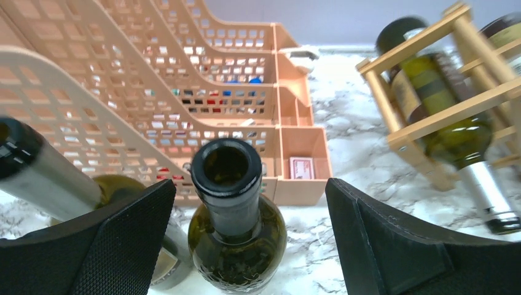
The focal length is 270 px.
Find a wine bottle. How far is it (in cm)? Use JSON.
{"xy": [238, 233], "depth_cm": 14.6}
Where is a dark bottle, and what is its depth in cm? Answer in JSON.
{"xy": [40, 177], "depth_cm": 12.4}
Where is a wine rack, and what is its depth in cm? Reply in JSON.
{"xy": [487, 69], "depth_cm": 25.6}
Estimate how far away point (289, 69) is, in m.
0.485
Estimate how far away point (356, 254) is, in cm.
10.7
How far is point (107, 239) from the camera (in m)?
0.084
